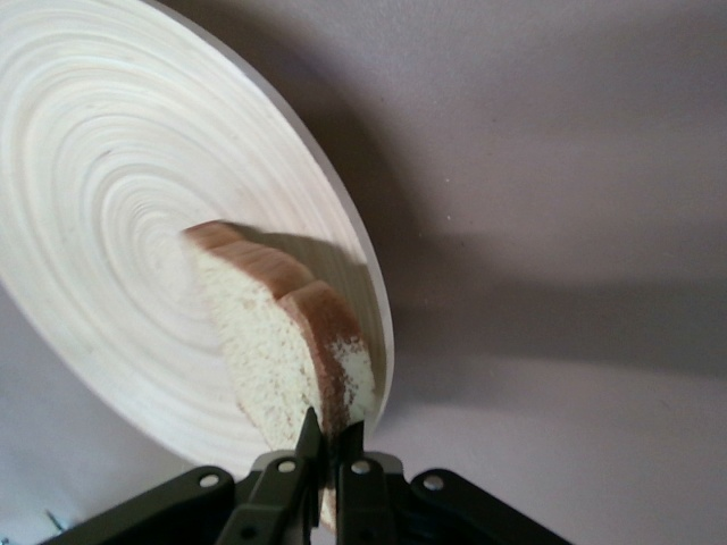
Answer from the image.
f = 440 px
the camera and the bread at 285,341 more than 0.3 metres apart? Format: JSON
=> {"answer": false}
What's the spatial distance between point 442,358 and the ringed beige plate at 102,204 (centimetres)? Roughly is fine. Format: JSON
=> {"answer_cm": 22}
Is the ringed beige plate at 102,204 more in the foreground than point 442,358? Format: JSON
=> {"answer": false}
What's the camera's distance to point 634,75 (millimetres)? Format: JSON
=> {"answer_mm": 144}
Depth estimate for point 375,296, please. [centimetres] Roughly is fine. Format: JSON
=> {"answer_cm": 18}
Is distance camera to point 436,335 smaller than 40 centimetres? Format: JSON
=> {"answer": true}
